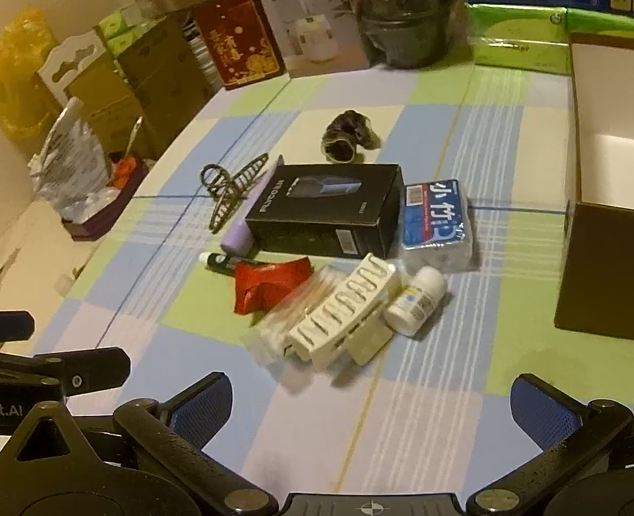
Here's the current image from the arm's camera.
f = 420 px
How do point (360,54) and the white hair clip at pixel (341,316) compare, which is closer to the camera? Return JSON.

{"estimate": "white hair clip at pixel (341,316)"}

please estimate depth for point (443,64)
[inches] Return JSON.

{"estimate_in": 21.2}

Need the closer of point (497,464) and point (171,395) to the camera. Return JSON.

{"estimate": "point (497,464)"}

Of point (419,209) and point (47,190), which one is farther from the camera? Return JSON.

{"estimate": "point (47,190)"}

